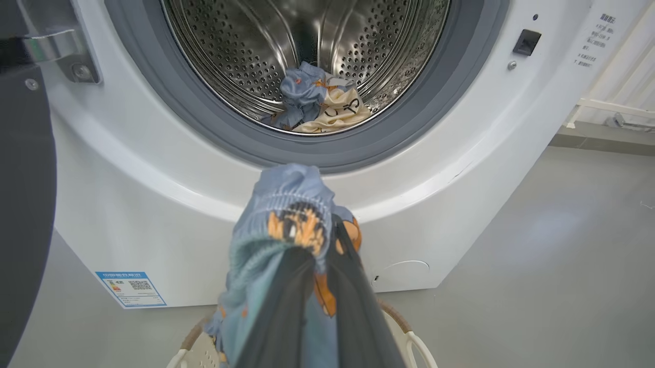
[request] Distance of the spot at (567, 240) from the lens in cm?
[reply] 67.5
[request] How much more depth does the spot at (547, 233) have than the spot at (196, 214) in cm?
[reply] 41.2
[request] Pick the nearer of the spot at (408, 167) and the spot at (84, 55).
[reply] spot at (84, 55)
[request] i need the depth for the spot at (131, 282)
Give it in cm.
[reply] 33.7
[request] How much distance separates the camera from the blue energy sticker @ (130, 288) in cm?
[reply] 34.4
